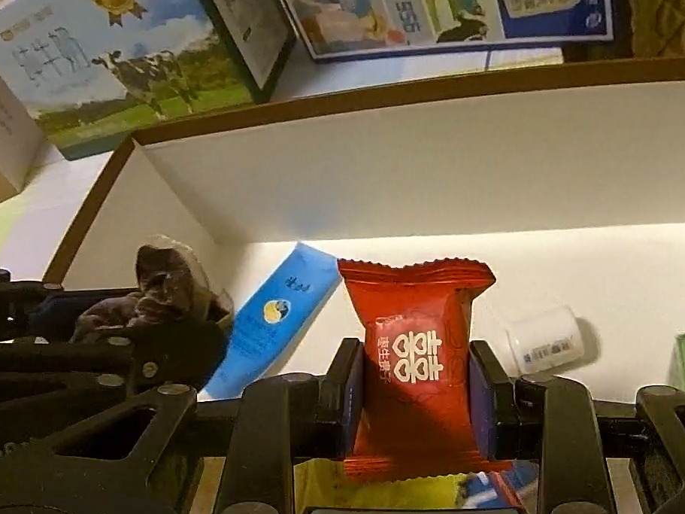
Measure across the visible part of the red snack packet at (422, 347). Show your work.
True span ~ 5.3 cm
Edges: (420, 265), (427, 476)
Apparent span = sqrt((427 - 420)**2 + (476 - 265)**2) = 211 px
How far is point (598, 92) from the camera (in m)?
0.239
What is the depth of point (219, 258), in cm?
38.7
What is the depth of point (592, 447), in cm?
7.2
